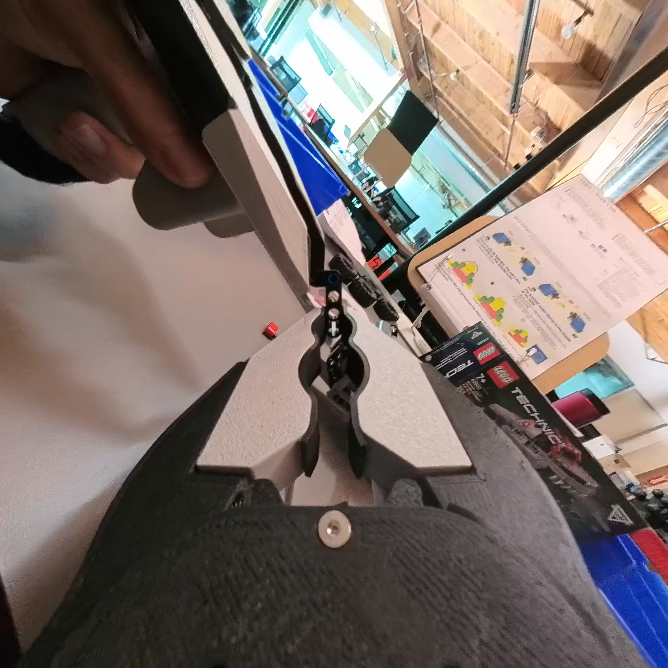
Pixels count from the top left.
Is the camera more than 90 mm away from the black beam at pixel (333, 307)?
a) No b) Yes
b) Yes
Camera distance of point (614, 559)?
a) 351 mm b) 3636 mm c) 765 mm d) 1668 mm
a) 351 mm
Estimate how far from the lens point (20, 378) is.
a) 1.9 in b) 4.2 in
b) 4.2 in
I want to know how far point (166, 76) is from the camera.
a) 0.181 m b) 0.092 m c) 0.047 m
b) 0.092 m
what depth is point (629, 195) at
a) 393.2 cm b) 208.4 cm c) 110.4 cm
a) 393.2 cm
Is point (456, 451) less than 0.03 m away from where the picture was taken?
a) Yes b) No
b) No
